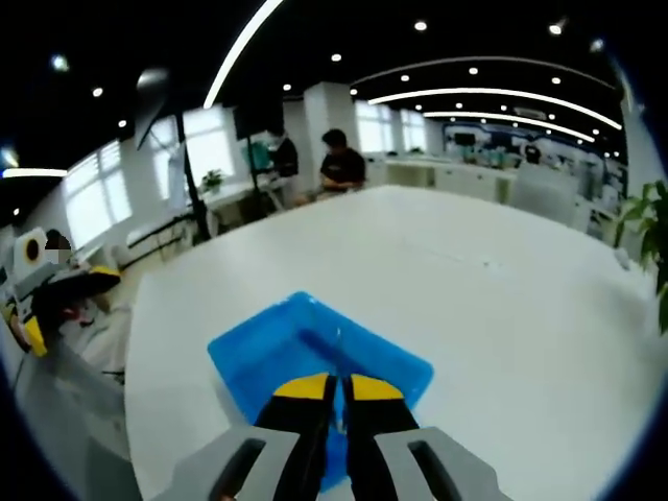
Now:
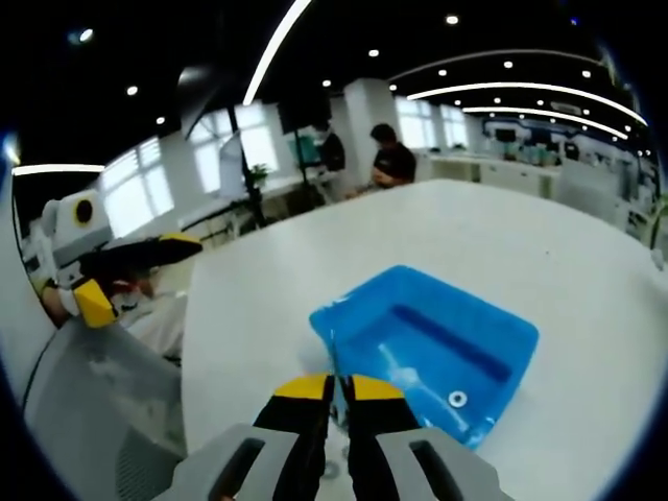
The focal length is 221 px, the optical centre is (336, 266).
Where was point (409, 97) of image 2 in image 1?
[370, 102]
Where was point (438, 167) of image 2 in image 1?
[393, 171]
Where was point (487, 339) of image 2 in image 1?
[386, 371]
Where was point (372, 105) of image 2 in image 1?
[331, 110]
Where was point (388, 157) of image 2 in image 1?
[338, 162]
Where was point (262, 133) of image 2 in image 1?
[220, 136]
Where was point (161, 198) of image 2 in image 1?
[119, 205]
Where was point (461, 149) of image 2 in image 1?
[419, 153]
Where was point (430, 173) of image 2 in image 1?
[384, 178]
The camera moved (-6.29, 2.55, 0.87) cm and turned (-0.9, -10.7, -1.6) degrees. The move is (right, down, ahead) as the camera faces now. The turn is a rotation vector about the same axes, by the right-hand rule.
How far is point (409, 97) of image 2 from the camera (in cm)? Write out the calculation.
Match in image 1: (370, 102)
Lens distortion: too large to triangulate
Depth ≈ 363.2 cm
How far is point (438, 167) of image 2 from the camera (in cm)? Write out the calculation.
Match in image 1: (393, 171)
Lens distortion: too large to triangulate
Depth ≈ 249.9 cm
